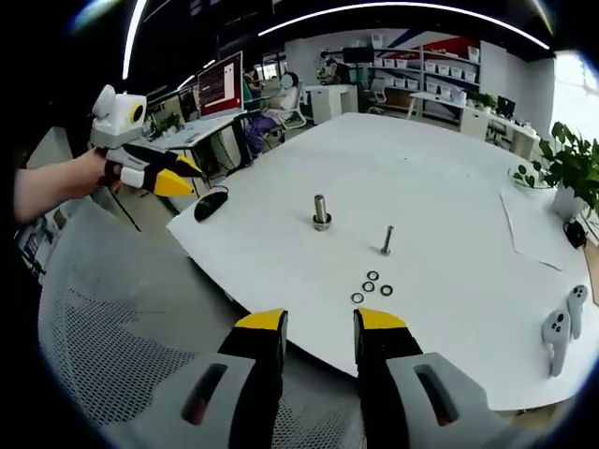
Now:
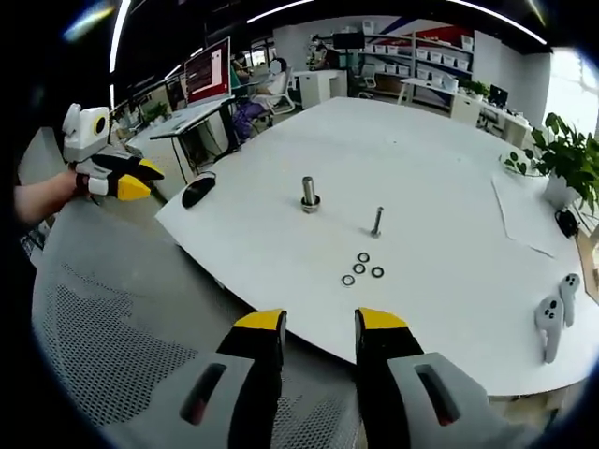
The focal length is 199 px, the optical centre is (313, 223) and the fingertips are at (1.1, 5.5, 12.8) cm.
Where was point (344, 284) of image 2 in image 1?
[354, 302]
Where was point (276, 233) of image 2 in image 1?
[287, 249]
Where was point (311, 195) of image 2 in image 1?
[322, 213]
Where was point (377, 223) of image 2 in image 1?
[387, 241]
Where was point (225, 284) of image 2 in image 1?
[234, 298]
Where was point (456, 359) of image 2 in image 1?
[457, 362]
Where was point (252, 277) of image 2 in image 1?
[261, 292]
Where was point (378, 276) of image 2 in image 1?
[387, 294]
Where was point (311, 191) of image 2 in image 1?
[322, 209]
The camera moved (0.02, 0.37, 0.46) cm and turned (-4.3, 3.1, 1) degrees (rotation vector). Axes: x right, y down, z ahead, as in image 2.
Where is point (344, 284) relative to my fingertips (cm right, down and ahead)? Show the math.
Same point in image 1: (354, 302)
Lens distortion: small
Corrected for the turn = (354, 302) rotated by (4.3, -3.1, -1) degrees = (343, 284)
Shift in x = 343 - 344 = -1 px, too small to triangulate
Depth by eye ~ 26.7 cm
Right of the camera ~ 4.4 cm
Down from the camera ~ 8.6 cm
From the fingertips = (right, down, depth) - fingertips = (4.4, 8.6, 26.7) - (1.1, 5.5, 12.8) = (3.3, 3.1, 13.9) cm
Would the fingertips close on that exact spot? no
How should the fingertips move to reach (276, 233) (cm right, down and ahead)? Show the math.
Same point in image 1: (287, 249)
Lens distortion: small
Corrected for the turn = (287, 249) rotated by (4.3, -3.1, -1) degrees = (277, 235)
Shift in y = 235 - 233 = 2 px, too small to triangulate
Depth by eye ~ 34.5 cm
Right of the camera = (x - centre x) * depth / focal length = (276 - 313) * 34.5 / 199 = -6.4 cm
Down from the camera = (y - centre y) * depth / focal length = (233 - 223) * 34.5 / 199 = 1.7 cm
From the fingertips = (right, down, depth) - fingertips = (-6.4, 1.7, 34.5) - (1.1, 5.5, 12.8) = (-7.5, -3.8, 21.7) cm
Would the fingertips close on that exact spot? no
